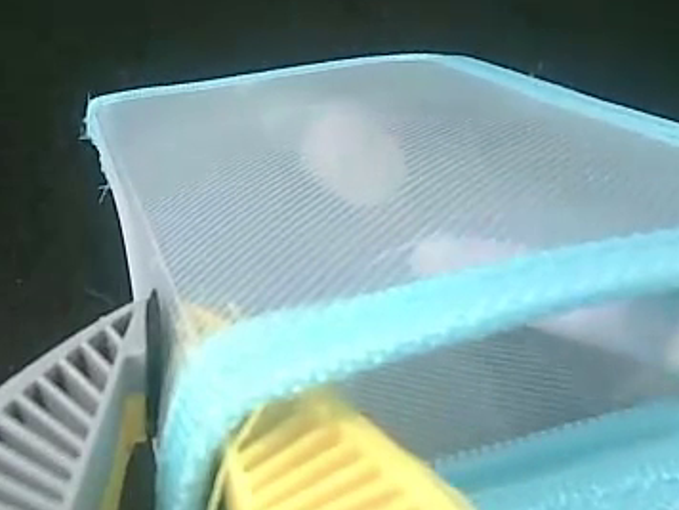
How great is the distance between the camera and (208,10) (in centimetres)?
33.8

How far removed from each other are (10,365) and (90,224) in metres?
0.06

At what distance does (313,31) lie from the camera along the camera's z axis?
0.34 m

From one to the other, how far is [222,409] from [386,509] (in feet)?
0.08

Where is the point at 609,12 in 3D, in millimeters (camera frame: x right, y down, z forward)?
(104, -94, 346)

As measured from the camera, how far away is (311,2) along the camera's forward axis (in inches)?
13.47

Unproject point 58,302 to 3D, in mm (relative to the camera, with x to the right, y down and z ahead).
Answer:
(-96, 17, 290)

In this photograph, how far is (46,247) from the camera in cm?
29.7

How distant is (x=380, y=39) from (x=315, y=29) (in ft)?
0.08

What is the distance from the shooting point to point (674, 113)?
32.9 centimetres

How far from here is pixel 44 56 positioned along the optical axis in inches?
12.88

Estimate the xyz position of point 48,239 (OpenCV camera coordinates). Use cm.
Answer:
(-10.2, -0.5, 29.8)

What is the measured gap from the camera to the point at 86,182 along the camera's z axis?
30.7 cm

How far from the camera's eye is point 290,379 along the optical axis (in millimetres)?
112

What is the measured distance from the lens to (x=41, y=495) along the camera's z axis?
0.304ft
